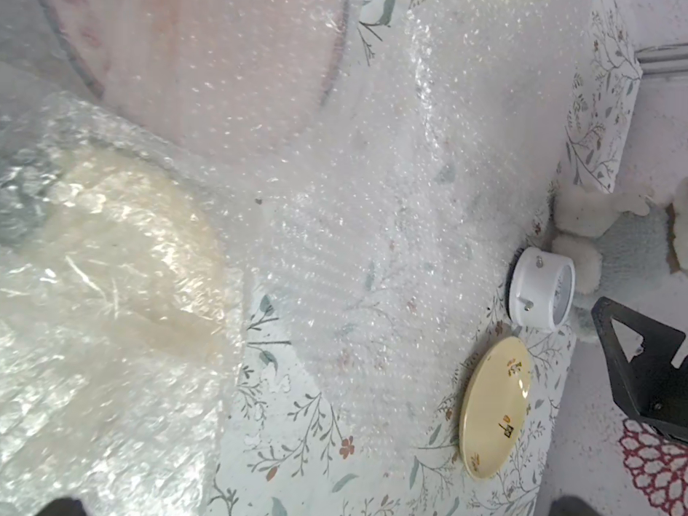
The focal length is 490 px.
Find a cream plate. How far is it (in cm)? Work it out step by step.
Pixel: (500, 384)
Endpoints: (481, 479), (508, 337)
Size in pixels = √((508 − 481)² + (479 − 337)²) = 145 px
True size ≈ 15.4 cm
Distance from the camera = focal length × true size ÷ size in pixels = 490 × 15.4 ÷ 145 = 52.0 cm
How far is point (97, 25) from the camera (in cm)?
21.4
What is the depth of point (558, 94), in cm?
53.8
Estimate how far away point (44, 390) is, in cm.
19.4
